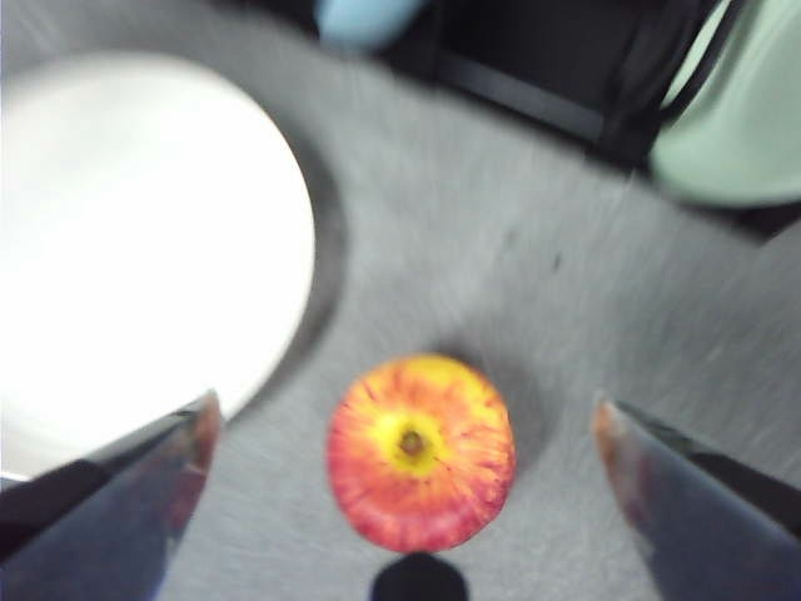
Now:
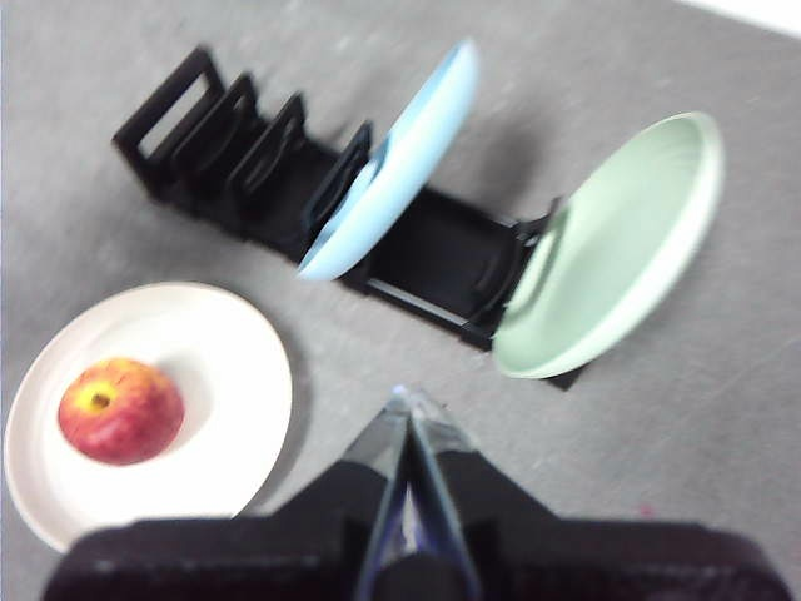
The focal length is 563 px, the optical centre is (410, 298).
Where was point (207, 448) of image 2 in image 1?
[179, 317]
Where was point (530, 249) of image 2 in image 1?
[700, 0]
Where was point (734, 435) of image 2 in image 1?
out of view
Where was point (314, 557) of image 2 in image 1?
on the gripper
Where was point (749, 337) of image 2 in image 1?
out of view
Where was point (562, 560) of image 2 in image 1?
on the gripper
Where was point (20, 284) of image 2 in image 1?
out of view
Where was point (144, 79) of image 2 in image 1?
out of view
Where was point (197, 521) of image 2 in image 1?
on the gripper
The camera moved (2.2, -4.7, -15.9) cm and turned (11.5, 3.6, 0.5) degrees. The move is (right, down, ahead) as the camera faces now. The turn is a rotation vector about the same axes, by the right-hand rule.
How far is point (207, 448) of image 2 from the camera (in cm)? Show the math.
Same point in image 1: (179, 317)
Lens distortion: small
Without the rotation = (179, 317) rotated by (-11.5, -3.6, -0.5) degrees = (130, 437)
Disparity in x = 130 − 207 = -77 px
Pixels from centre = 130 − 410 = -280 px
Depth = (focal length × move right − pixels from centre × move ahead) / disparity = (563 × 2.2 − (-280) × (-15.9)) / (-77) = (1238.6 − 4452) / (-77) = -3213.4 / (-77) = 41.7 cm
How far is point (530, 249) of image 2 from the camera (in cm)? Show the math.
Same point in image 1: (700, 0)
Lens distortion: small
Without the rotation = (700, 0) rotated by (-11.5, -3.6, -0.5) degrees = (634, 136)
Disparity in y = 136 − 249 = -113 px
Pixels from centre = 136 − 298 = -162 px
Depth = (focal length × move down − pixels from centre × move ahead) / disparity = (563 × (-4.7) − (-162) × (-15.9)) / (-113) = (-2646.1 − 2575.8) / (-113) = -5221.9 / (-113) = 46.2 cm
